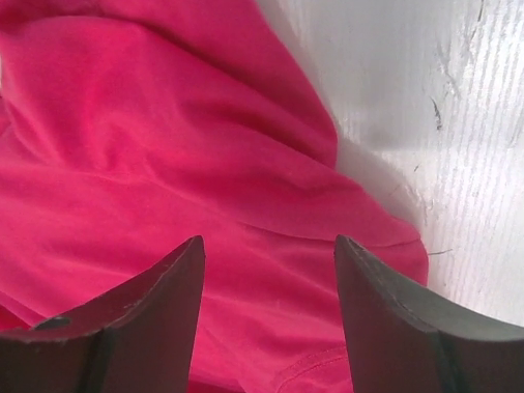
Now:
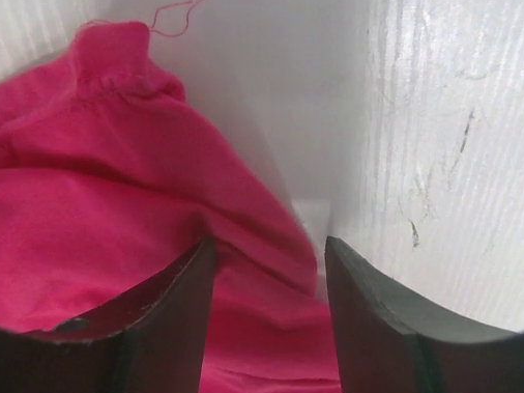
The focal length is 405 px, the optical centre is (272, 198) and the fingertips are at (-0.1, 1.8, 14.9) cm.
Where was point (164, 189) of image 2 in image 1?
[205, 55]
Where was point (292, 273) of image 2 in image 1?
[313, 142]
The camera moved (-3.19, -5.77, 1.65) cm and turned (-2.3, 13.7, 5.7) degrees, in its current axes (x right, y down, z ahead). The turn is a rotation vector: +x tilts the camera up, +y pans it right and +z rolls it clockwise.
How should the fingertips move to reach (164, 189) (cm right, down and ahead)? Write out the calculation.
In image 1: (205, 55)
Lens distortion: small
Without the rotation = (205, 55) rotated by (2.3, -13.7, -5.7) degrees = (81, 38)
Disparity in y = 38 - 189 = -151 px
Pixels from centre = 38 - 198 = -160 px
Depth = (focal length · move down - pixels from centre · move ahead) / disparity = (405 · (-5.77) - (-160) · 1.65) / (-151) = (-2336.85 - (-264)) / (-151) = -2072.85 / (-151) = 13.7 cm
Right of the camera = (x - centre x) · depth / focal length = (164 - 272) · 13.7 / 405 = -3.7 cm
Down from the camera = (y - centre y) · depth / focal length = (189 - 198) · 13.7 / 405 = -0.3 cm
From the fingertips = (right, down, depth) - fingertips = (-3.7, -0.3, 13.7) - (-0.1, 1.8, 14.9) = (-3.6, -2.1, -1.2) cm
Would the fingertips close on that exact spot? no
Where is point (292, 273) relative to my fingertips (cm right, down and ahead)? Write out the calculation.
In image 1: (313, 142)
Lens distortion: small
Without the rotation = (313, 142) rotated by (2.3, -13.7, -5.7) degrees = (209, 126)
Disparity in y = 126 - 273 = -147 px
Pixels from centre = 126 - 198 = -72 px
Depth = (focal length · move down - pixels from centre · move ahead) / disparity = (405 · (-5.77) - (-72) · 1.65) / (-147) = (-2336.85 - (-118.8)) / (-147) = -2218.05 / (-147) = 15.1 cm
Right of the camera = (x - centre x) · depth / focal length = (292 - 272) · 15.1 / 405 = 0.7 cm
Down from the camera = (y - centre y) · depth / focal length = (273 - 198) · 15.1 / 405 = 2.8 cm
From the fingertips = (right, down, depth) - fingertips = (0.7, 2.8, 15.1) - (-0.1, 1.8, 14.9) = (0.8, 1.0, 0.2) cm
Would the fingertips close on that exact spot? yes
